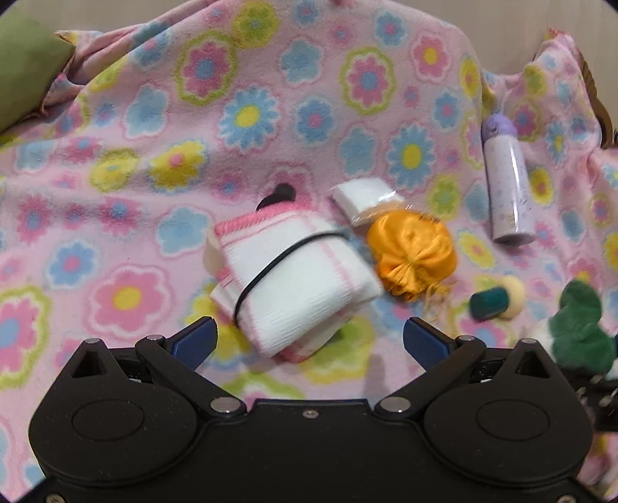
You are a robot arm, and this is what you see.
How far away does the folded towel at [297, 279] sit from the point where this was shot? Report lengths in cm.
13.4 centimeters
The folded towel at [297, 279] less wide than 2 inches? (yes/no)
no
